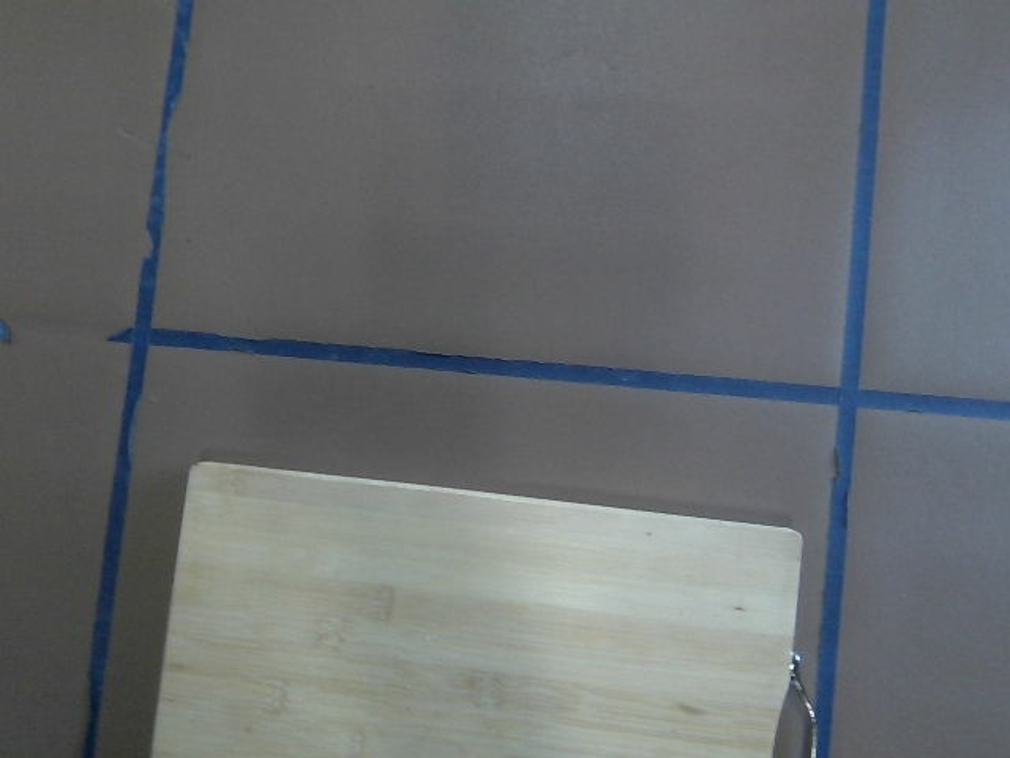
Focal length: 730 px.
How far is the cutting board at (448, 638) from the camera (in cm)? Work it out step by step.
Real span ≈ 33.4 cm
Opposite edges: (171, 608), (786, 675)
Span in the image = √((786 - 171)² + (675 - 608)²) = 619 px
Depth = focal length × real span / span in the image = 730 × 33.4 / 619 = 39.4 cm
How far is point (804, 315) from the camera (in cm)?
41.2
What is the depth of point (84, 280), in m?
0.43
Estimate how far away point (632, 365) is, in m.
0.41
